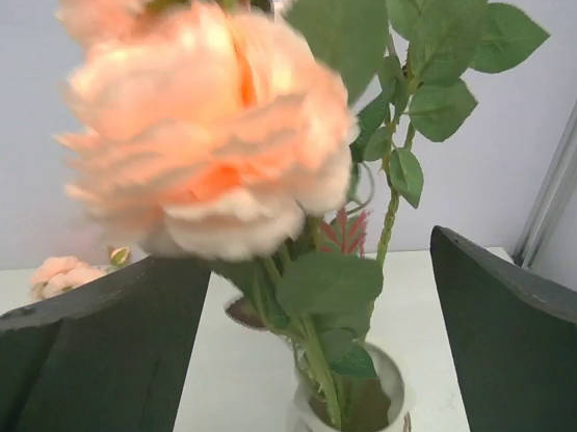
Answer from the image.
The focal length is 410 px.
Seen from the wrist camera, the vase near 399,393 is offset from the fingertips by 44 mm to the right.
